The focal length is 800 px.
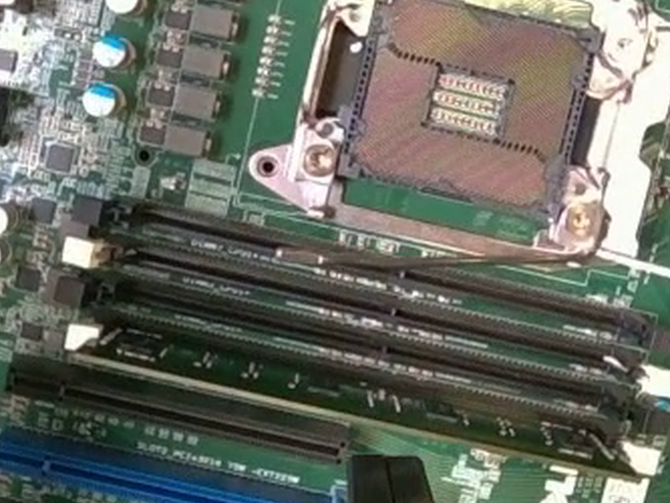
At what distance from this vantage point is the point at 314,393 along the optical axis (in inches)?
7.63

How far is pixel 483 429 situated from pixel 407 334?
0.033 meters

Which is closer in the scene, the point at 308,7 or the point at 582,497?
the point at 308,7

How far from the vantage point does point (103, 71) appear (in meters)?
0.204

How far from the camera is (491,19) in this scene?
0.662 ft

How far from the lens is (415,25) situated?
0.202 m

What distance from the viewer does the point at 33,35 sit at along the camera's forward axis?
0.202 m

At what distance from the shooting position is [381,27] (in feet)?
0.660

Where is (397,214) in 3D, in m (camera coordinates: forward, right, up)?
(0.211, 0.017, 0.010)

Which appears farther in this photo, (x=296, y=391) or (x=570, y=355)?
(x=570, y=355)

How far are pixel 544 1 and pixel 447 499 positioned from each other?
138 mm

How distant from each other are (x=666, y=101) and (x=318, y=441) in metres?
0.124

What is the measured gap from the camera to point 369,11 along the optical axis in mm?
202

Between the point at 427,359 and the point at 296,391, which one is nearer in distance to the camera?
the point at 296,391

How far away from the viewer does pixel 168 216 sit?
0.671ft

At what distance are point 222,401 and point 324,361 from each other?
3.0cm

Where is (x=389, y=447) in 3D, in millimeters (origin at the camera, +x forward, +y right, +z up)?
(224, 15, -54)

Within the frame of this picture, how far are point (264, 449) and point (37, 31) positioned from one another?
0.411 ft

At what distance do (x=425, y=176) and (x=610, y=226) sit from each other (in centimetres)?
4.9

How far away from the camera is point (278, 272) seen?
21.2cm

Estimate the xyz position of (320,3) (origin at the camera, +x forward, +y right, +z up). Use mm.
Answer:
(203, -4, 65)
